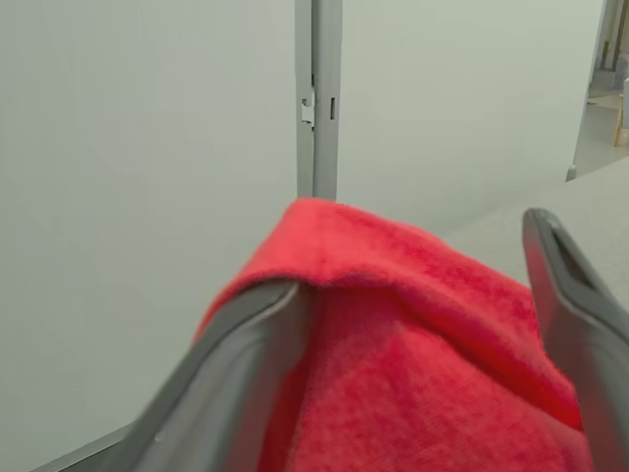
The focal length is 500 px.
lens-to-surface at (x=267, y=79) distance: 69 centimetres
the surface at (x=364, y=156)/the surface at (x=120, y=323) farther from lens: the surface at (x=364, y=156)
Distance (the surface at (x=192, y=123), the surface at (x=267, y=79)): 12 centimetres
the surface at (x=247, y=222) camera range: 75 centimetres
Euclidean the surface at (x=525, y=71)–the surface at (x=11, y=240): 103 centimetres
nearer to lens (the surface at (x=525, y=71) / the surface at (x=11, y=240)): the surface at (x=11, y=240)
